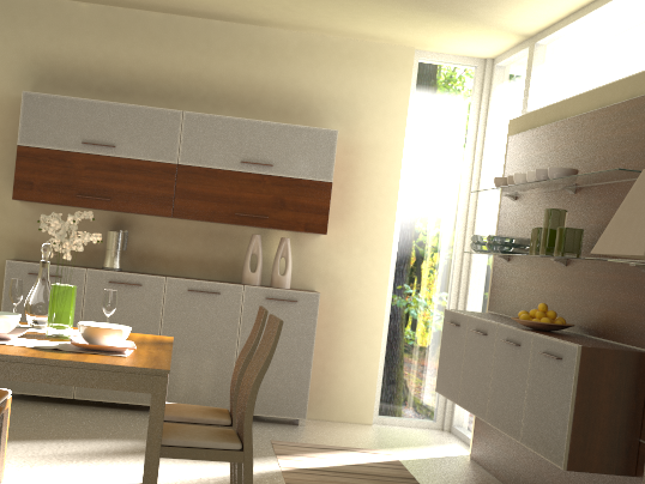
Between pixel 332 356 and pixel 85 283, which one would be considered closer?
pixel 85 283

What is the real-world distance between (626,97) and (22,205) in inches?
181

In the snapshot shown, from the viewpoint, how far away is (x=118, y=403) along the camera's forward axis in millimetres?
8085

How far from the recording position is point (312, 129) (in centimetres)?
796

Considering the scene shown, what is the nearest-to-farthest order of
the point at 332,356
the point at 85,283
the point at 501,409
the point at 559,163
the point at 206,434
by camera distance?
1. the point at 206,434
2. the point at 501,409
3. the point at 559,163
4. the point at 85,283
5. the point at 332,356

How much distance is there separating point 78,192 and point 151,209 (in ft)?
1.77

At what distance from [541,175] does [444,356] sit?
1634 millimetres

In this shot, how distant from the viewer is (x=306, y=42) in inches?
327

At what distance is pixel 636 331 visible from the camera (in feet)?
16.4

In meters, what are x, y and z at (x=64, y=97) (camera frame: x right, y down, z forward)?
(-1.87, -1.04, 7.73)

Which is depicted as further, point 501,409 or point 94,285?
point 94,285

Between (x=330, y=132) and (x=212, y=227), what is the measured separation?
1.17 m

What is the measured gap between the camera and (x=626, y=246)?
398cm

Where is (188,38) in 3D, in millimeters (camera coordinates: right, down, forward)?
(-1020, -1545, 8184)

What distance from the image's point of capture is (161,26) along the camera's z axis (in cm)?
815

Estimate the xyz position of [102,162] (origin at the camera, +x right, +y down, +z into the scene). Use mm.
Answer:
(-1604, -579, 7768)

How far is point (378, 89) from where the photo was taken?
330 inches

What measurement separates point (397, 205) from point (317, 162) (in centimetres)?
88

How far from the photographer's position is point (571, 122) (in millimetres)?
6202

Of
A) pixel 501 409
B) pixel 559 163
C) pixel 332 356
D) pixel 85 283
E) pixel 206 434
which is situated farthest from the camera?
pixel 332 356

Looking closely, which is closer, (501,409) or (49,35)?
(501,409)

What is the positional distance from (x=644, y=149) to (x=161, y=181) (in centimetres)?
381

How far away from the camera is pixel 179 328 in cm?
784
